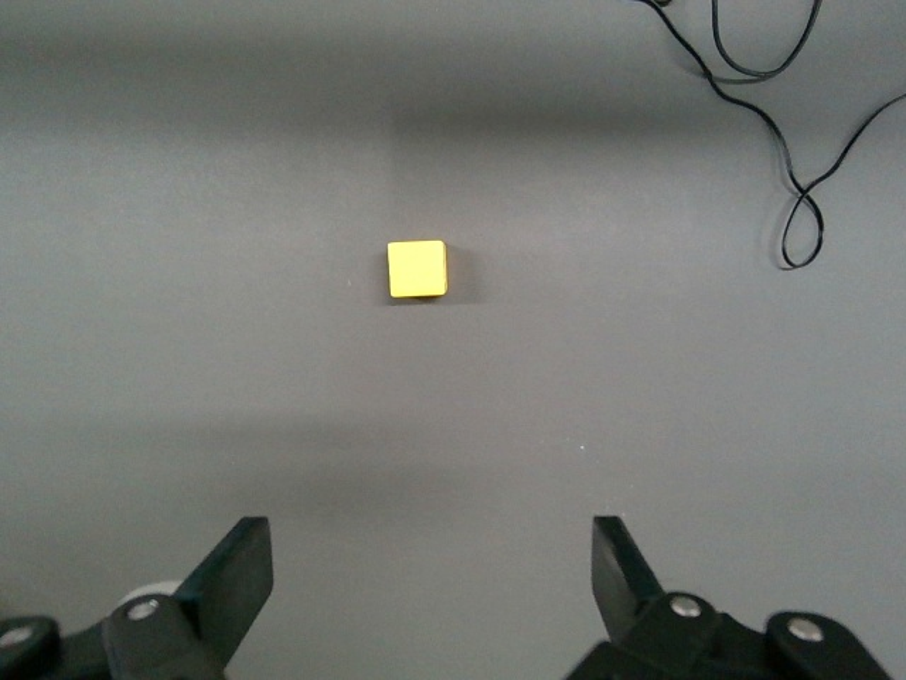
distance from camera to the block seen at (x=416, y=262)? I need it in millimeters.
503
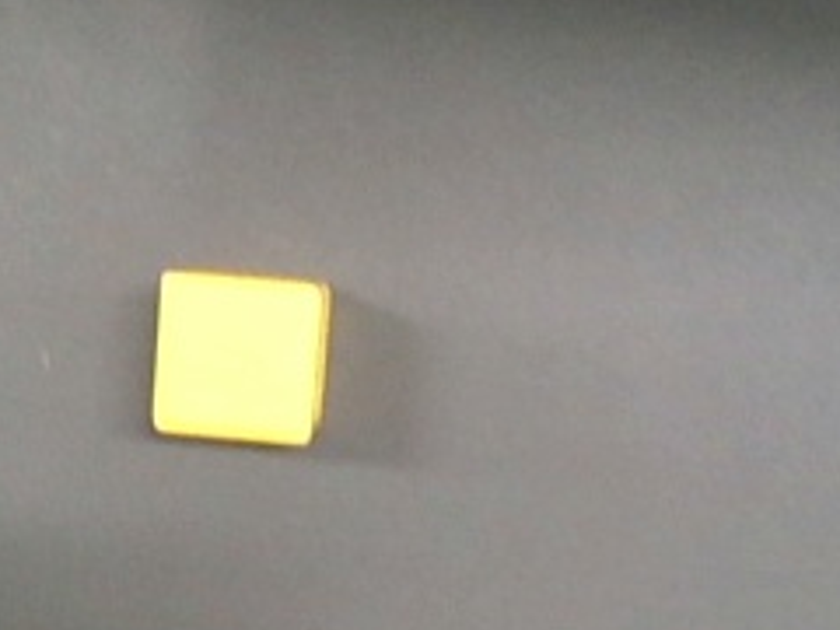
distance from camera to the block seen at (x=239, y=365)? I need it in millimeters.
428
